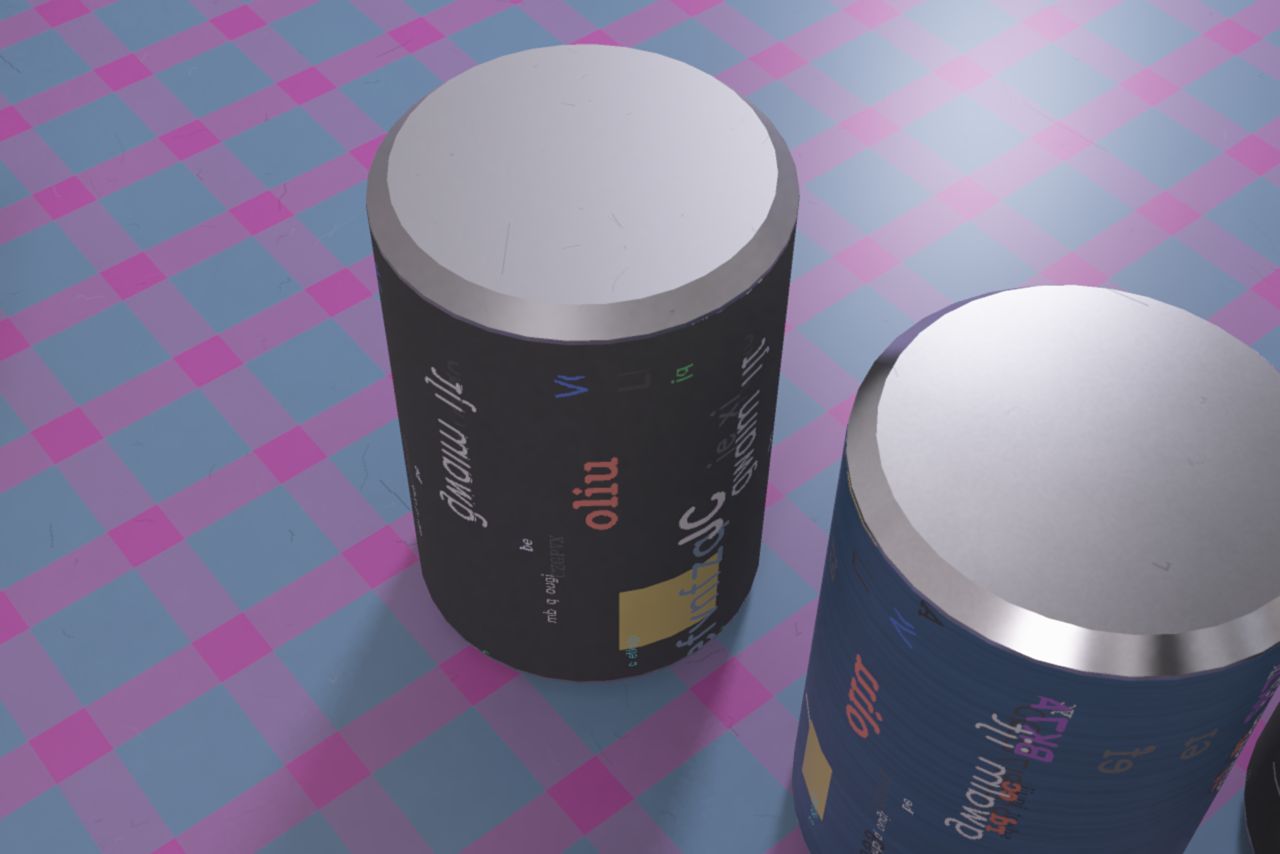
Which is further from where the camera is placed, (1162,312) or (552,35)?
(552,35)

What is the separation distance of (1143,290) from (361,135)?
0.687 feet

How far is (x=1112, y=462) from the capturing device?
246 mm

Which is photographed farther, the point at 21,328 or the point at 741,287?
the point at 21,328

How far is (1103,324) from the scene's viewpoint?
10.39 inches

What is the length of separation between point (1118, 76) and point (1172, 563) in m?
0.278

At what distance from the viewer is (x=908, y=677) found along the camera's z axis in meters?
0.251

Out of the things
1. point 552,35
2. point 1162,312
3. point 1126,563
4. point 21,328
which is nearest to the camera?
point 1126,563

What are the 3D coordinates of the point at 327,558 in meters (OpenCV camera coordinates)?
(-0.068, 0.029, 0.368)

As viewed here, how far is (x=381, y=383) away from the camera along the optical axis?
0.401m

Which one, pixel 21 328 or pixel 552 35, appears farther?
pixel 552 35

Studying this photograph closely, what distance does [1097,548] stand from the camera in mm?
236

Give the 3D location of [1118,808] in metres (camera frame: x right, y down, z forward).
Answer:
(0.073, 0.058, 0.257)

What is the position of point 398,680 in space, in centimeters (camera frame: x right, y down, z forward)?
(-5.0, 5.2, 34.8)

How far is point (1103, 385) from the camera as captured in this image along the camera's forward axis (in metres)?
0.256

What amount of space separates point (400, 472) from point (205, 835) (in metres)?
0.094

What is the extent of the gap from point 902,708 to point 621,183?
0.098 meters

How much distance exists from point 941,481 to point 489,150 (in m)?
0.099

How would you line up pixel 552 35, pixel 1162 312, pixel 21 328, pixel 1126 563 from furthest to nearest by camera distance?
pixel 552 35, pixel 21 328, pixel 1162 312, pixel 1126 563

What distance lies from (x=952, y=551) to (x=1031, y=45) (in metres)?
0.291

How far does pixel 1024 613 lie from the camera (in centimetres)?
22.9

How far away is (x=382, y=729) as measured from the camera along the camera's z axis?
1.119 ft

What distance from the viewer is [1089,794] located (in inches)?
9.94
